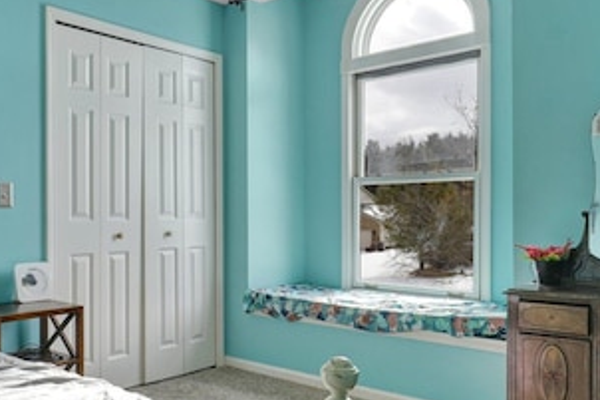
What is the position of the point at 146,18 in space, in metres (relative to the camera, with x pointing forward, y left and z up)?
(3.90, 1.01, 1.17)

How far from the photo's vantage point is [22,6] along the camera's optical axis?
3.22 meters

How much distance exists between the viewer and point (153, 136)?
13.0 feet

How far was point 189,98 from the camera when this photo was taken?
13.8ft

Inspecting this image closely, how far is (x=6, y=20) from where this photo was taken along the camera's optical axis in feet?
10.3

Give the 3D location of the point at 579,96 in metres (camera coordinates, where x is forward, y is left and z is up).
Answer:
(3.13, -1.31, 0.49)

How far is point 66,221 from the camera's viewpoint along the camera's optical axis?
3.42m

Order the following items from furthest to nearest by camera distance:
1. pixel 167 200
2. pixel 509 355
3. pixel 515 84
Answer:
1. pixel 167 200
2. pixel 515 84
3. pixel 509 355

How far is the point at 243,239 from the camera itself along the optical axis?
428 cm

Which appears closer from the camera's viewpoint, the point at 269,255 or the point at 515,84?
the point at 515,84

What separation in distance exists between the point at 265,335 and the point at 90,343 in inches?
47.9

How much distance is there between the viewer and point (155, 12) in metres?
3.98

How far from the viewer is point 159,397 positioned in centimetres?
362

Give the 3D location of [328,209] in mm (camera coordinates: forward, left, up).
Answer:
(4550, -189, -78)

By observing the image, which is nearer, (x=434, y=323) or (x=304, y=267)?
(x=434, y=323)

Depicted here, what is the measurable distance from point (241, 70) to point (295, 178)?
35.1 inches

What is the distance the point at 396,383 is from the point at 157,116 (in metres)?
2.24

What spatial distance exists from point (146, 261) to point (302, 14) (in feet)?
7.31

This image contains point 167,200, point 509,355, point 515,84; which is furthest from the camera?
point 167,200

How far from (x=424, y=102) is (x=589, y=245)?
155 cm

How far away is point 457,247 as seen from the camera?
13.2 feet

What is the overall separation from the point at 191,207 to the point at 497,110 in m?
2.05

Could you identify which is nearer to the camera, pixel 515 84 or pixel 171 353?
pixel 515 84
